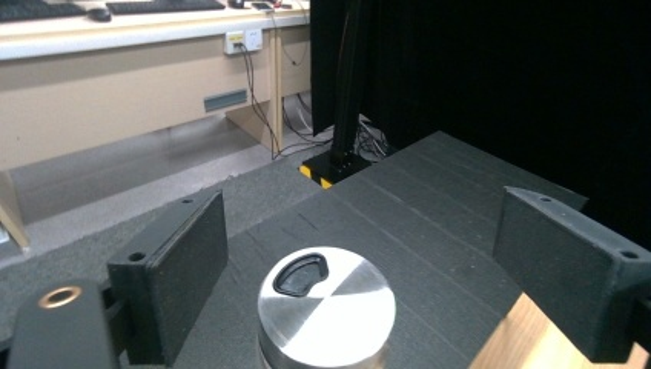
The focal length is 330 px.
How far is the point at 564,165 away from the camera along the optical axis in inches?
44.52

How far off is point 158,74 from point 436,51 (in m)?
1.182

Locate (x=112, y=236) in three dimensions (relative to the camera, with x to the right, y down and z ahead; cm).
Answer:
(-92.4, 22.1, 143.8)

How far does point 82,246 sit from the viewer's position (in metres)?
1.377

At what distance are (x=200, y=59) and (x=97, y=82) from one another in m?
0.437

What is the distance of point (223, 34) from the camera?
61.73 inches

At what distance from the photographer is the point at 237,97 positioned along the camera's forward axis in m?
1.781

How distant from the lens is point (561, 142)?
1.109 metres

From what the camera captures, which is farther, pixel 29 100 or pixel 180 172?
pixel 180 172

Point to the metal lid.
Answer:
(326,305)

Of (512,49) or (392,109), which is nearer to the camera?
(512,49)

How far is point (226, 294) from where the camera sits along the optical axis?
267 mm

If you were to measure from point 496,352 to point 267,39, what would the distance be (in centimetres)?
171.5

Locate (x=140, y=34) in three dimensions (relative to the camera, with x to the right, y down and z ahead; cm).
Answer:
(-74.3, -60.3, 132.7)

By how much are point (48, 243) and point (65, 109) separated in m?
0.569

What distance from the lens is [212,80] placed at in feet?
5.384

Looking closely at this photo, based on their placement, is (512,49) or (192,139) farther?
(192,139)

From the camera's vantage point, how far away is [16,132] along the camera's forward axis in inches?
48.51
